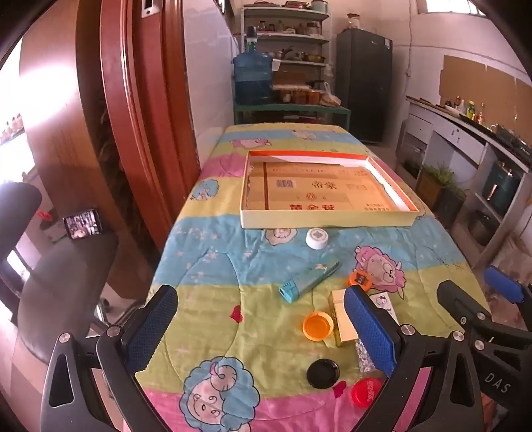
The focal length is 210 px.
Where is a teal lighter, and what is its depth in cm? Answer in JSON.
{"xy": [303, 282], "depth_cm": 21.9}
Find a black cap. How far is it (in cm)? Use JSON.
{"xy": [324, 372], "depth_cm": 14.7}
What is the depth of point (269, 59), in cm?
100.5
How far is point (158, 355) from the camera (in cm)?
15.9
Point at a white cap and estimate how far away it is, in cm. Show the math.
Pixel: (316, 239)
Edges: (306, 237), (328, 240)
Apparent size = √((328 - 306)² + (240 - 237)²) = 22 px
True size ≈ 3.0 cm
Depth = focal length × true size / apparent size = 210 × 3.0 / 22 = 28.6 cm
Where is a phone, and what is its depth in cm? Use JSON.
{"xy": [85, 224], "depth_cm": 41.4}
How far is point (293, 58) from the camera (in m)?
1.77
